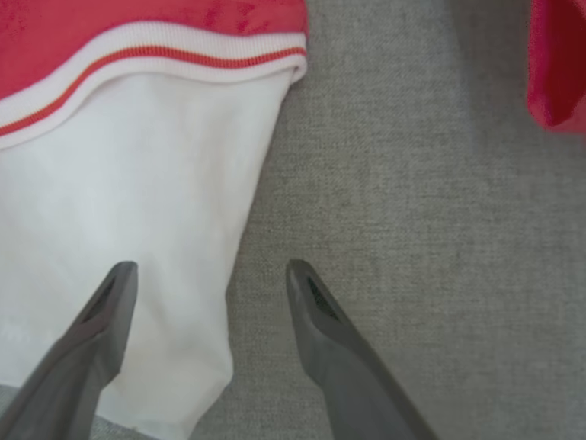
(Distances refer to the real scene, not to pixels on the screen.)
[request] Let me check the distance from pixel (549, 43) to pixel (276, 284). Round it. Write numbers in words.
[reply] Three inches
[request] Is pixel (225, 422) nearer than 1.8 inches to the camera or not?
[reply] No
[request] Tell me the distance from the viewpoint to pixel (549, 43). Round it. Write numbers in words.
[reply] Three inches
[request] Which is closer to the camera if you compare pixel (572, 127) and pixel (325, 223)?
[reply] Pixel (572, 127)
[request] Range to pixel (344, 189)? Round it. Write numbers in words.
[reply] Five inches
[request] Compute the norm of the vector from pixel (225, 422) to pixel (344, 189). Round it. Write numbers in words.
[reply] Three inches
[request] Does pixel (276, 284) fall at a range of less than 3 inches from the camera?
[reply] No
